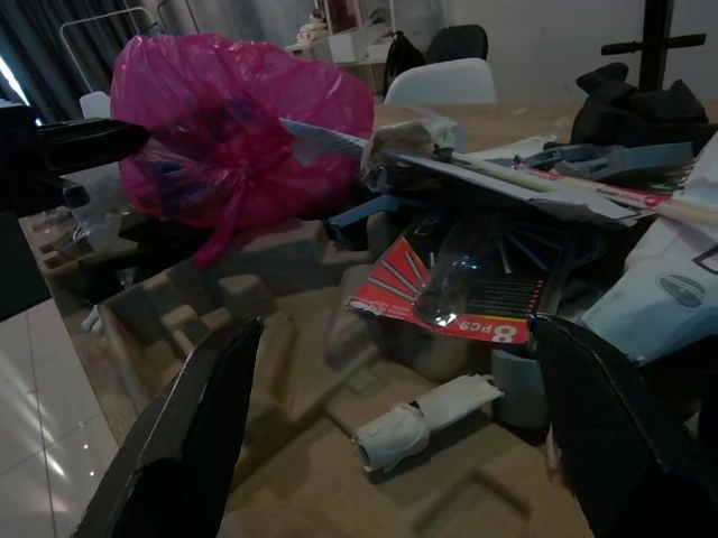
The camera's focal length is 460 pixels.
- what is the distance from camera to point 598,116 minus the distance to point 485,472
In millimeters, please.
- 128 mm.
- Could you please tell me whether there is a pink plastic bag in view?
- Yes, there is.
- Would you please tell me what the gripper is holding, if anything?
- It doesn't appear to be holding anything.
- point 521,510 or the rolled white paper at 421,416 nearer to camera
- Point 521,510.
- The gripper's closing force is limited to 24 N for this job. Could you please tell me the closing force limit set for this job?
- 24 N
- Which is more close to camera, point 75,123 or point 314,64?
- Point 75,123.
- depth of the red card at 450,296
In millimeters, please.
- 229 mm.
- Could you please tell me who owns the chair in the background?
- I can't tell from the photo.
